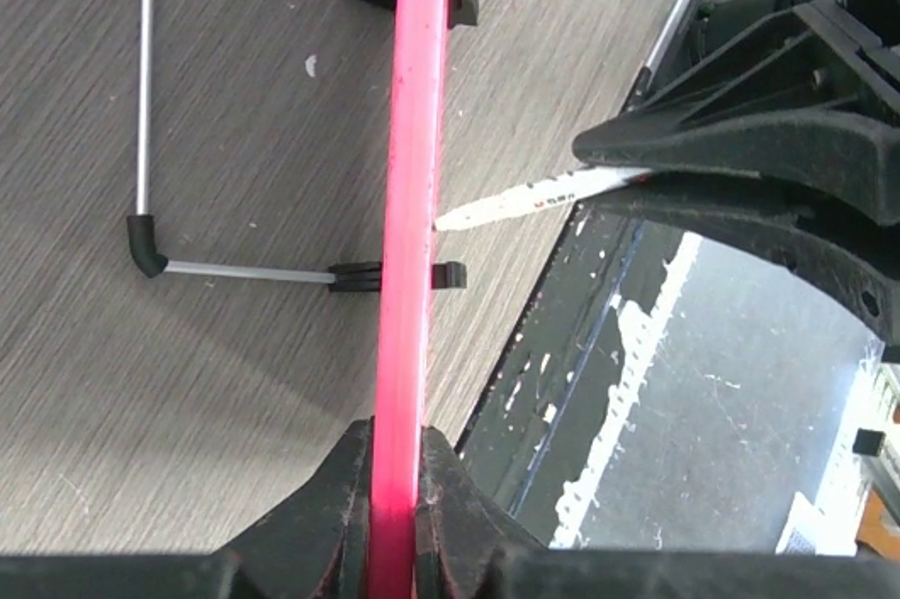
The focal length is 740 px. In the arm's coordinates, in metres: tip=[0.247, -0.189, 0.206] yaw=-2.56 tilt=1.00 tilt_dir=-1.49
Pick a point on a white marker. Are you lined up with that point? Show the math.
White marker: at (554, 192)
Where the gripper would land if lowered straight down: (115, 377)
Offset right in the image ≈ 0.112 m
Offset up in the image ≈ 0.069 m
Image right, in the arm's axes = (cos(yaw), sin(yaw)) = (cos(-2.56), sin(-2.56)) = (-0.836, -0.549)
Image up, in the arm's axes = (-sin(yaw), cos(yaw)) = (0.549, -0.836)
Move = offset right × image right + offset up × image up = 0.112 × (-0.836, -0.549) + 0.069 × (0.549, -0.836) = (-0.056, -0.119) m
Goal = tip + move = (0.247, -0.189) + (-0.056, -0.119) = (0.191, -0.308) m
Length of the move = √((-0.056)² + (-0.119)²) = 0.132 m
Lined up (within 0.02 m)? 0.132 ≥ 0.02, so no
